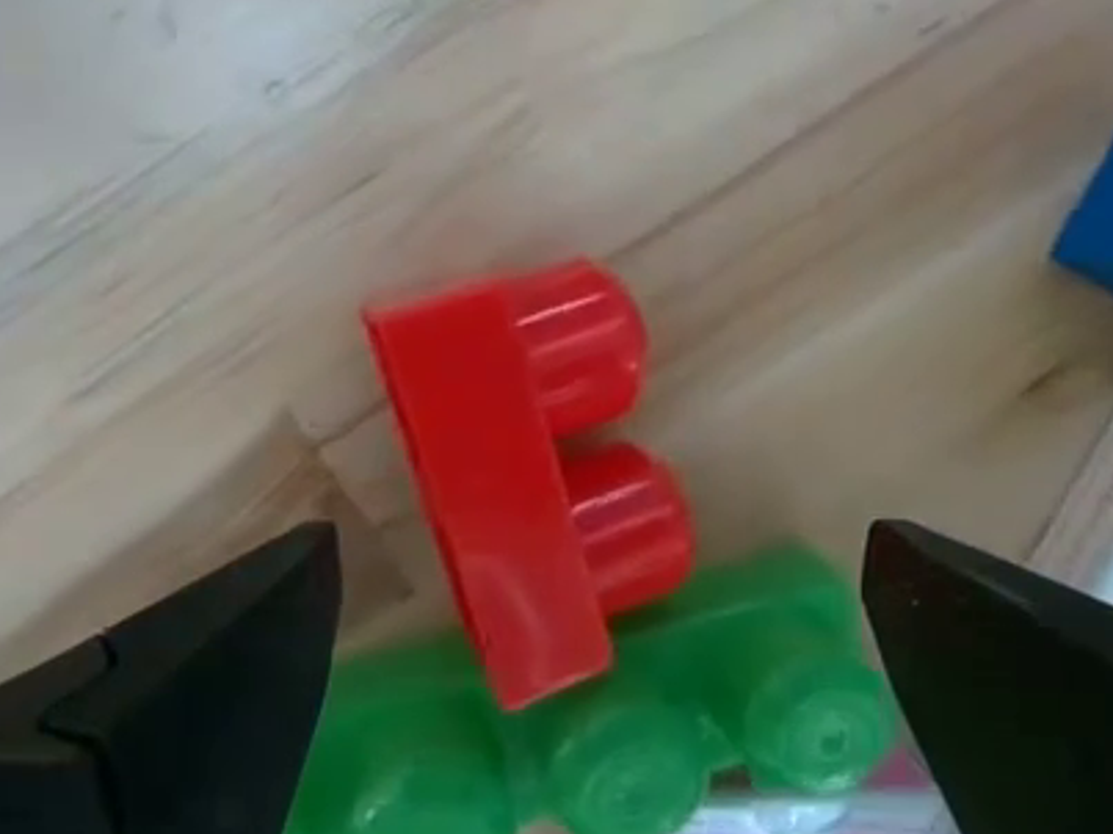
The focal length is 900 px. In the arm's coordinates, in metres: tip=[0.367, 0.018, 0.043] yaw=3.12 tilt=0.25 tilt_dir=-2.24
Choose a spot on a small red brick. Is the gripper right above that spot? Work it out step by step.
Small red brick: at (528, 473)
Going straight down, the gripper lands at: (582, 511)
Error right in the image: about -0.008 m
Error up in the image: about 0.006 m
Image right, in the arm's axes = (cos(yaw), sin(yaw)) = (cos(3.12), sin(3.12)) = (-1.000, 0.022)
Image up, in the arm's axes = (-sin(yaw), cos(yaw)) = (-0.022, -1.000)
Move = error right * image right + error up * image up = -0.008 * (-1.000, 0.022) + 0.006 * (-0.022, -1.000) = (0.008, -0.006) m
New position = tip + move = (0.367, 0.018) + (0.008, -0.006) = (0.375, 0.012) m
Distance to move = sqrt(0.008^2 + (-0.006)^2) = 0.010 m
Lined up (within 0.02 m)? 0.010 < 0.02, so yes
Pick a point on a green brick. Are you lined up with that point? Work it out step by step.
Green brick: at (586, 744)
Going straight down, the gripper lands at: (582, 511)
Error right in the image: about 0.002 m
Error up in the image: about -0.038 m
Image right, in the arm's axes = (cos(yaw), sin(yaw)) = (cos(3.12), sin(3.12)) = (-1.000, 0.022)
Image up, in the arm's axes = (-sin(yaw), cos(yaw)) = (-0.022, -1.000)
Move = error right * image right + error up * image up = 0.002 * (-1.000, 0.022) + (-0.038) * (-0.022, -1.000) = (-0.001, 0.038) m
New position = tip + move = (0.367, 0.018) + (-0.001, 0.038) = (0.366, 0.056) m
Distance to move = sqrt((-0.001)^2 + 0.038^2) = 0.038 m
Lined up (within 0.02 m)? 0.038 >= 0.02, so no
